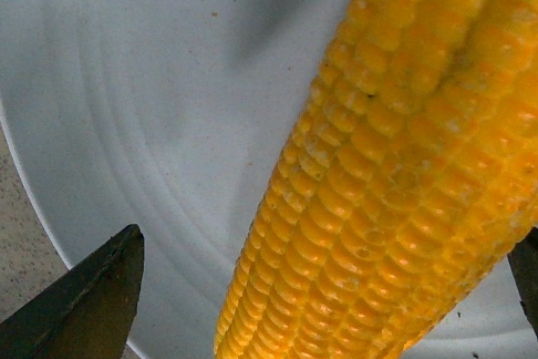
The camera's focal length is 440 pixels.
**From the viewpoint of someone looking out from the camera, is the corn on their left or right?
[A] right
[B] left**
A

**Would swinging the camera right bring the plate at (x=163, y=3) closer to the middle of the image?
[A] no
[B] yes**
A

